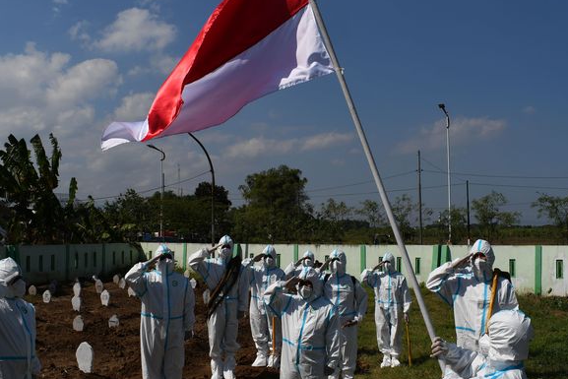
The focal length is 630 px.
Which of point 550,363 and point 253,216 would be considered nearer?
point 550,363

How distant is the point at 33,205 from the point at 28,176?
81.0 inches

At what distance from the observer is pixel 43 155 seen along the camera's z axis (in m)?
25.0

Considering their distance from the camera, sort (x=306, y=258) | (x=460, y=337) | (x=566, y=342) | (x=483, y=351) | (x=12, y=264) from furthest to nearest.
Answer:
(x=566, y=342) → (x=306, y=258) → (x=460, y=337) → (x=12, y=264) → (x=483, y=351)

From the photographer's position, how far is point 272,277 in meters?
11.9

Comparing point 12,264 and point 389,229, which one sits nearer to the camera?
point 12,264

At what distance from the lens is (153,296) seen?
8.51 meters

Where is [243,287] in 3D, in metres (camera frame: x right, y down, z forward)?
(-0.72, 1.75, 11.14)

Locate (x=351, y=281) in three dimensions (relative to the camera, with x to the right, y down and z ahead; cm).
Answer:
(111, 150, 1034)

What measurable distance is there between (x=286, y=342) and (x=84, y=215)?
920 inches

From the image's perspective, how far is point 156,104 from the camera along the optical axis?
264 inches

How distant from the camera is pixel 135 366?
36.9 ft

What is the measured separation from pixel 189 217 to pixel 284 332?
46259 mm

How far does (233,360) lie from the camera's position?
10.6 m

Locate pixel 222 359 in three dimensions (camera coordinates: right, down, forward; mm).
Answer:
(-1045, 2910, 10712)

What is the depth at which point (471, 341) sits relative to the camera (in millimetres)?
8035

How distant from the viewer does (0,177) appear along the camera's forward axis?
2142 cm

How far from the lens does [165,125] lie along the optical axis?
252 inches

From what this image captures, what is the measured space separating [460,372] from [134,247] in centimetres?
3110

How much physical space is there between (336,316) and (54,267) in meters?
21.2

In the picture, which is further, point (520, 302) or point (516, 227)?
point (516, 227)

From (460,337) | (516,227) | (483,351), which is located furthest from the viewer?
(516,227)

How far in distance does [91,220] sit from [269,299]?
26.7m
